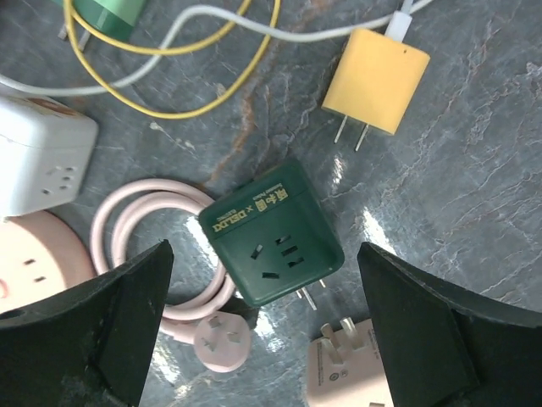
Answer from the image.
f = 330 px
direction to move the white power strip at <47, 139> to reach the dark green cube plug at <269, 232>, left or right: right
The answer for where the white power strip at <47, 139> is vertically in the image relative to the dark green cube plug at <269, 232> is up.
